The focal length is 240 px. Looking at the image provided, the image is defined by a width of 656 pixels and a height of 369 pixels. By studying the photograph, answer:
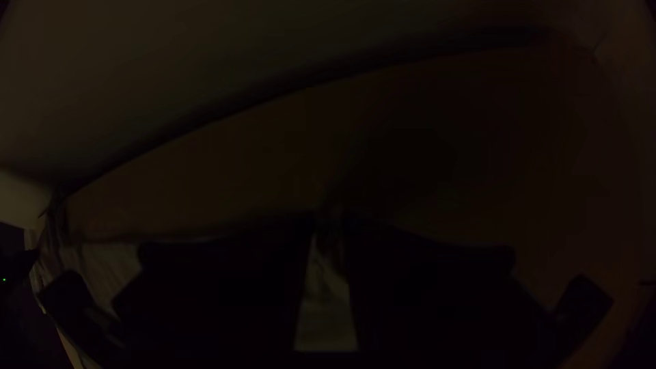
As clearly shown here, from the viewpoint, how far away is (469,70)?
0.380 ft

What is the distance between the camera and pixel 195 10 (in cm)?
9.0

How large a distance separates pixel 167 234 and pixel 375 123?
0.476 ft

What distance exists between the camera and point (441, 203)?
0.332 feet

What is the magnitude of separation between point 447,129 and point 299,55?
0.101 metres

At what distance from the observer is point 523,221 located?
8.8 centimetres

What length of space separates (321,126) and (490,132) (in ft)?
0.305

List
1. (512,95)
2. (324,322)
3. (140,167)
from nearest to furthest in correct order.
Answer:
1. (324,322)
2. (512,95)
3. (140,167)

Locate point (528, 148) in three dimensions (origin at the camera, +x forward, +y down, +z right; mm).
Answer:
(97, -4, 115)

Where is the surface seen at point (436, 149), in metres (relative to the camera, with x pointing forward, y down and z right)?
(0.108, -0.003, 0.055)

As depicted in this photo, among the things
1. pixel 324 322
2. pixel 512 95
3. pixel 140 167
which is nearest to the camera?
pixel 324 322

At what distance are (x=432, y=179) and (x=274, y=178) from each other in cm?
7.8

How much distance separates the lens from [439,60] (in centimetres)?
12.0

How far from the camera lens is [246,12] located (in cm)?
10.3

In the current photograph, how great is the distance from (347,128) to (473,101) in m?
0.074

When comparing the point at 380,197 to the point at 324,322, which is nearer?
the point at 324,322

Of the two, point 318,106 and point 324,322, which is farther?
point 318,106

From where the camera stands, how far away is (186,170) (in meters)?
0.128

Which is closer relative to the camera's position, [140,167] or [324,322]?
[324,322]

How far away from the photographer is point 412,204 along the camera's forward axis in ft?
0.340

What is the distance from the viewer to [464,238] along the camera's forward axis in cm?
9.5

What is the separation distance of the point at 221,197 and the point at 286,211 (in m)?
0.040

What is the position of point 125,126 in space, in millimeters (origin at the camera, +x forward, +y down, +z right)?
(148, -26, -176)
